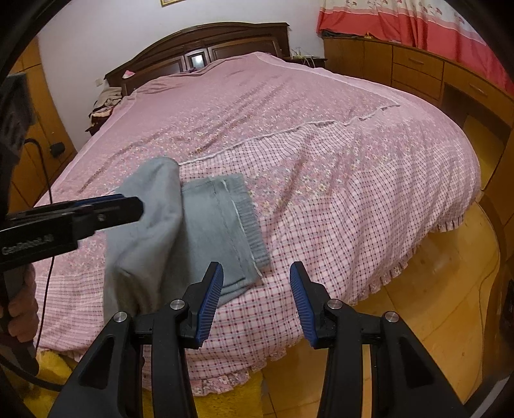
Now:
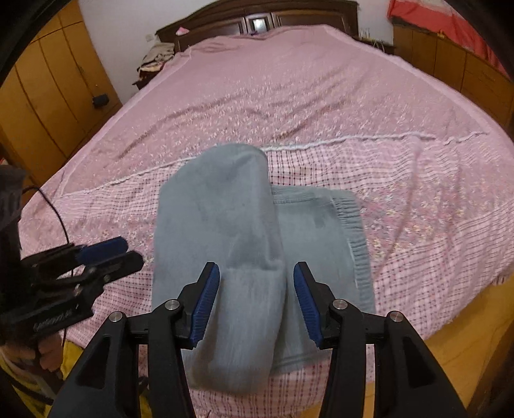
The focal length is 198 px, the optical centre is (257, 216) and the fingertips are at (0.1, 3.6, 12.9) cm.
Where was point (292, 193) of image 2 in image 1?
[195, 183]
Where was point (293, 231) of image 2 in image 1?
[194, 205]
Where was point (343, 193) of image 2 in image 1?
[232, 174]
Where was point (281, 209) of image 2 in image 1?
[186, 194]
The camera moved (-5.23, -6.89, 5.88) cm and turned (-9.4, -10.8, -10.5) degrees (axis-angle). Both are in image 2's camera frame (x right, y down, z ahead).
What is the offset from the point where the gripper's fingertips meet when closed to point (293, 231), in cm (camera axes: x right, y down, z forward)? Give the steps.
In image 1: (194, 205)
Lens distortion: small
Corrected for the turn = (194, 205) rotated by (9.4, 10.8, 10.5) degrees = (238, 165)
Shift in y = 165 - 231 = -66 px
Pixels from centre = 165 - 216 = -51 px
Depth = (focal length × move down - pixels from centre × move ahead) / shift = (198 × (-6.89) - (-51) × 5.88) / (-66) = (-1364.22 - (-299.88)) / (-66) = -1064.34 / (-66) = 16.1 cm
Right of the camera = (x - centre x) × depth / focal length = (293 - 257) × 16.1 / 198 = 2.9 cm
Down from the camera = (y - centre y) × depth / focal length = (231 - 216) × 16.1 / 198 = 1.2 cm
From the fingertips = (right, down, depth) - fingertips = (2.9, 1.2, 16.1) - (0.1, 3.6, 12.9) = (2.8, -2.4, 3.2) cm
Between the fingers? no
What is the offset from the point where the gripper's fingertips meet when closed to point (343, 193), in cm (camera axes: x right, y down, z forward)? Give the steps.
In image 1: (232, 174)
Lens distortion: too large to triangulate
Depth ≈ 16.8 cm
Right of the camera ≈ 7.9 cm
Down from the camera ≈ -2.1 cm
From the fingertips = (right, down, depth) - fingertips = (7.9, -2.1, 16.8) - (0.1, 3.6, 12.9) = (7.8, -5.7, 3.9) cm
Between the fingers? no
